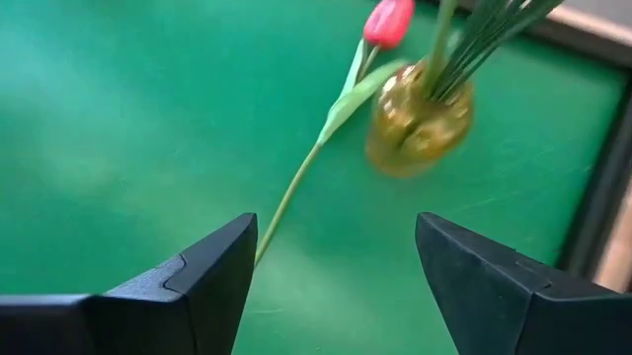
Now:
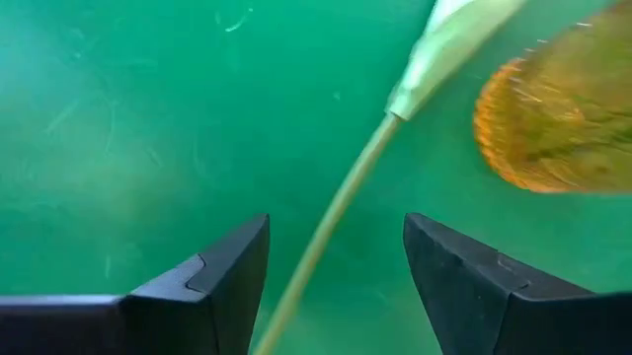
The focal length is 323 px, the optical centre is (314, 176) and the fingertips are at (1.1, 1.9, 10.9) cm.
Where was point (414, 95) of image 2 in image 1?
[326, 133]
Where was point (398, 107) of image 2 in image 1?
[319, 139]
